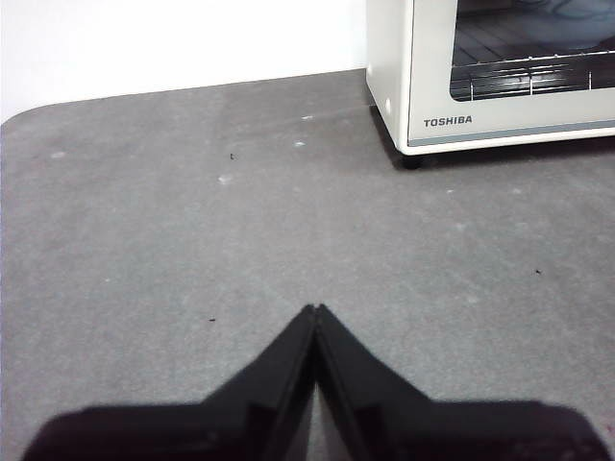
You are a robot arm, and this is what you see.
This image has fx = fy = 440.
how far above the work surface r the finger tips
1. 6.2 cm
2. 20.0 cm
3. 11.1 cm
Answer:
3. 11.1 cm
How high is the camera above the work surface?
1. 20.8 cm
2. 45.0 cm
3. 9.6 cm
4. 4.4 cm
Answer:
1. 20.8 cm
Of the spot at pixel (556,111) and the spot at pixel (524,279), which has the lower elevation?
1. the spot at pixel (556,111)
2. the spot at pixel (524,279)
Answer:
2. the spot at pixel (524,279)
